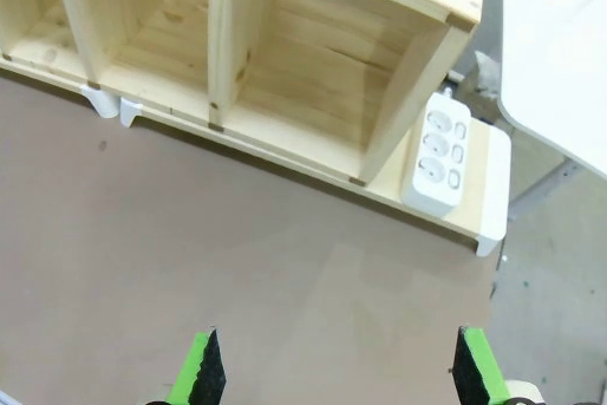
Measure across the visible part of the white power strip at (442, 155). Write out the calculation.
Physical size ≈ 7.5 cm
Endpoints: (410, 150), (465, 160)
Size in pixels = √((465 − 410)² + (160 − 150)²) = 56 px
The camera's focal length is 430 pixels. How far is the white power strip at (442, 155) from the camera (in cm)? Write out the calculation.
Distance = focal length × physical size ÷ size in pixels = 430 × 7.5 ÷ 56 = 57.6 cm
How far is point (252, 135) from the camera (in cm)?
51.1
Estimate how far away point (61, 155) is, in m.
0.510
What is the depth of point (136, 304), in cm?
46.7
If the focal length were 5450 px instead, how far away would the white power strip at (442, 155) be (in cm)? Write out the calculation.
Distance = focal length × physical size ÷ size in pixels = 5450 × 7.5 ÷ 56 = 729.9 cm
